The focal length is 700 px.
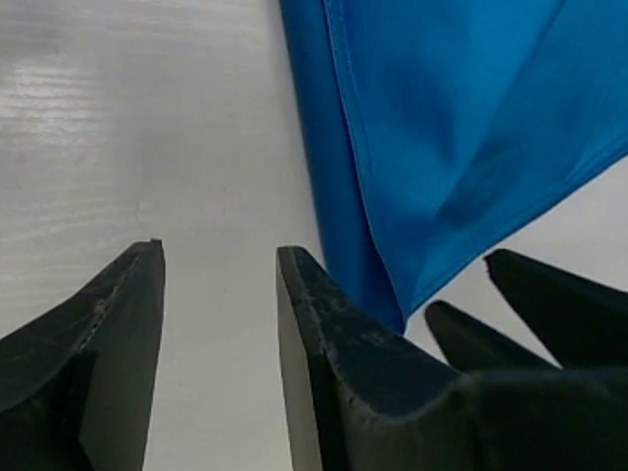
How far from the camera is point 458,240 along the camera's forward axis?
1.060 feet

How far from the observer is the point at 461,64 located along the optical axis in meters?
0.267

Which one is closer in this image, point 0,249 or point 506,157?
point 0,249

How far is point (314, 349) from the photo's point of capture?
0.291 feet

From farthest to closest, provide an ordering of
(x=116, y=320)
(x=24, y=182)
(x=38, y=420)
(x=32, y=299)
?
(x=32, y=299) → (x=24, y=182) → (x=116, y=320) → (x=38, y=420)

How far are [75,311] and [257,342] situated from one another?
0.183 metres

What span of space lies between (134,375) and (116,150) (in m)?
0.109

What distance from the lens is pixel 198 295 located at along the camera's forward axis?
9.83 inches

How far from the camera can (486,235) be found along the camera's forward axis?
1.098 feet

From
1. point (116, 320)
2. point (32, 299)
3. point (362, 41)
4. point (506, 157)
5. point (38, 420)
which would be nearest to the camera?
point (38, 420)

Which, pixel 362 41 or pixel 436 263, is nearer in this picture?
pixel 362 41

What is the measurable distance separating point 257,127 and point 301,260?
107mm

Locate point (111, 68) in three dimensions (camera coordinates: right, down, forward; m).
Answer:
(-0.056, -0.046, 0.186)

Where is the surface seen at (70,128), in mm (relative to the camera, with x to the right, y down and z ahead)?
(-68, -30, 188)

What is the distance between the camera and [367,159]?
26.1cm

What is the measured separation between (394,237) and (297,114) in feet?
0.265

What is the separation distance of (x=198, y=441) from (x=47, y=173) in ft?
0.478

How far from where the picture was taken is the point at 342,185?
0.261m

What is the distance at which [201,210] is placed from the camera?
0.231m

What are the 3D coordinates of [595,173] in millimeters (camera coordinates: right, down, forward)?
(143, -33, 370)

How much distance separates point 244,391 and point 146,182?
0.115m

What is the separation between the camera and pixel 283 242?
0.262 m

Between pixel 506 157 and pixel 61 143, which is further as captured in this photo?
pixel 506 157
